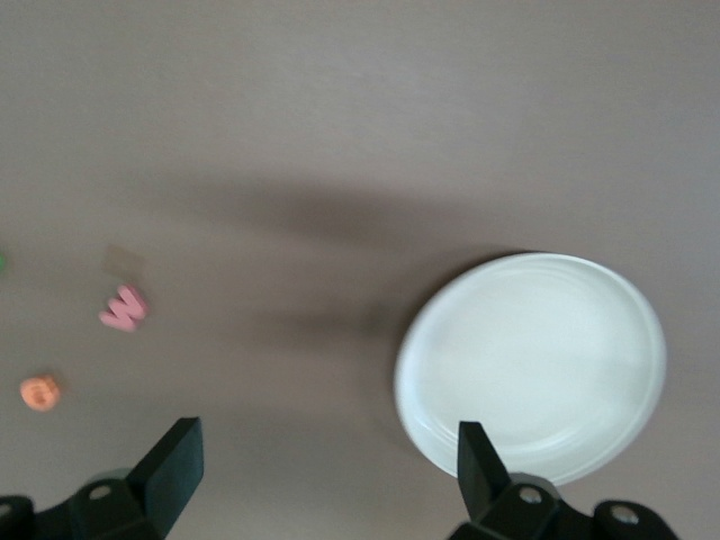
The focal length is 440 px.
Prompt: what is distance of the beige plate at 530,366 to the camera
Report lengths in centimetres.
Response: about 34.4 cm

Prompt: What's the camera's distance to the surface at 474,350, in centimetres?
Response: about 34.0 cm

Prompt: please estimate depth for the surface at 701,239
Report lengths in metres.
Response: about 0.322 m

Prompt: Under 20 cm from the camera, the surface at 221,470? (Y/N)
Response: N

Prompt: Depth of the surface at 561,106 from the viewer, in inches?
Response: about 11.7 in

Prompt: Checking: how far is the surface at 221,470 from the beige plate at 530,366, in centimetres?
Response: about 27.7 cm

